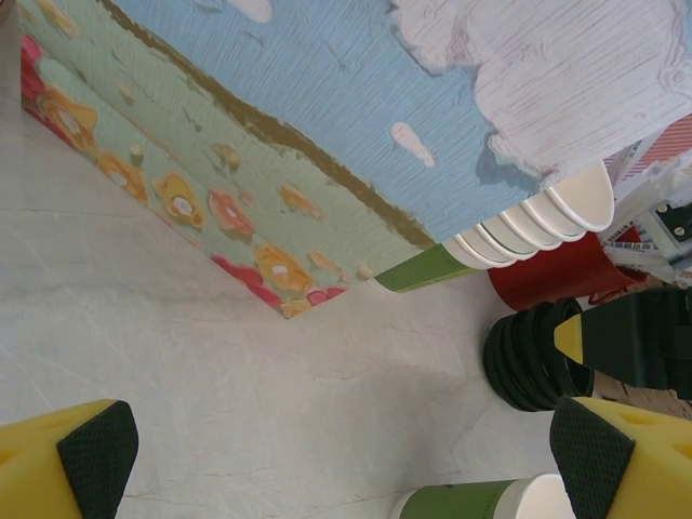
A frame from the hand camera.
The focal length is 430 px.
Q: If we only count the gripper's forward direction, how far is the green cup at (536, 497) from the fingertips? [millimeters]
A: 74 mm
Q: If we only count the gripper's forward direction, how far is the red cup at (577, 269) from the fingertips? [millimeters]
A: 277 mm
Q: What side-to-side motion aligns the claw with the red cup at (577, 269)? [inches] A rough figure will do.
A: right 9 in
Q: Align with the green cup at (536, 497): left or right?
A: right
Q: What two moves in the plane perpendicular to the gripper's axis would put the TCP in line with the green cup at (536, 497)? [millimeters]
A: right 102 mm, then down 134 mm
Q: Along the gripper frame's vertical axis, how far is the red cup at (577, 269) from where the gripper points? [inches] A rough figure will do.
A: down 4 in
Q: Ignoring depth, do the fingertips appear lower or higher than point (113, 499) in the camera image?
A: higher
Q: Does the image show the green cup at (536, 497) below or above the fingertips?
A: below
